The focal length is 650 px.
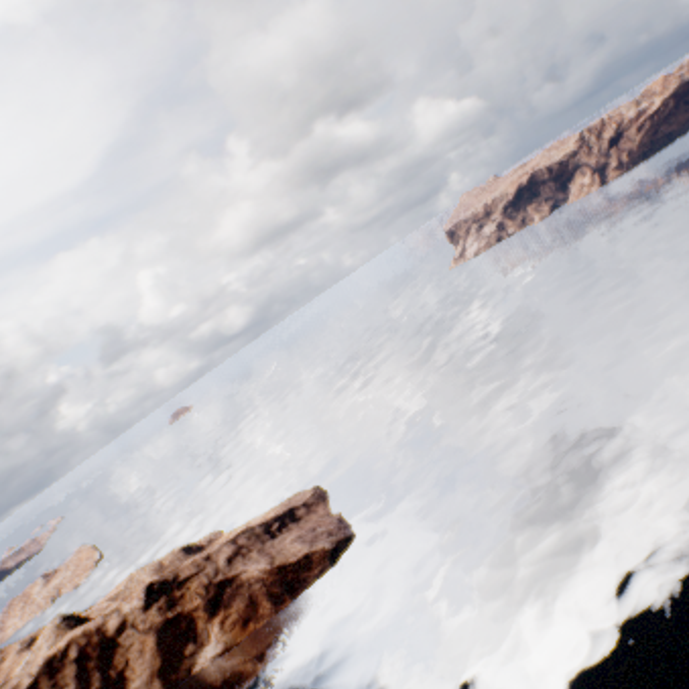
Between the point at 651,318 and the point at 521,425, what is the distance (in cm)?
2116

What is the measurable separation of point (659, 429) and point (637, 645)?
22.6 m

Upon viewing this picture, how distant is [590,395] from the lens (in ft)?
218

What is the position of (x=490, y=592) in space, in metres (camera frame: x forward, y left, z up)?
(48.46, -11.52, -19.38)

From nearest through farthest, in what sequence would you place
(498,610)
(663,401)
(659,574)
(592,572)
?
(659,574) < (592,572) < (498,610) < (663,401)

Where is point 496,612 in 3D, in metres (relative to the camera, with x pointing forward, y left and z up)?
(45.90, -11.38, -19.91)

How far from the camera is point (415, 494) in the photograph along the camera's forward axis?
73047mm

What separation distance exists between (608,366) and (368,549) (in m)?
33.3

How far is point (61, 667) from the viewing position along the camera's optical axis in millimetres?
71605

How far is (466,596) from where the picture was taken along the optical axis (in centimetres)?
5007

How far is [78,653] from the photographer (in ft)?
235

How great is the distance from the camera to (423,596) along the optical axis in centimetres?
5405

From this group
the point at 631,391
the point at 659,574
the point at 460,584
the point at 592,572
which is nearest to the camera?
the point at 659,574

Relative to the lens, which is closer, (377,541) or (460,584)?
(460,584)

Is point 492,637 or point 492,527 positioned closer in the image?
point 492,637

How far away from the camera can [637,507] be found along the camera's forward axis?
150 ft

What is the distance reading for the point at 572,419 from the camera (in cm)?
6439

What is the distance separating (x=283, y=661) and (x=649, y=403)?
41477mm

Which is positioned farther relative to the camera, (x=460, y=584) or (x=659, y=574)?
(x=460, y=584)

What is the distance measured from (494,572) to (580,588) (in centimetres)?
922

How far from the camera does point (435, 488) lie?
233 ft

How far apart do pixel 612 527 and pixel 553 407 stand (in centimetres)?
2528

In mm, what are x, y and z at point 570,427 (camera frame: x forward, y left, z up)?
(63132, -23173, -8654)
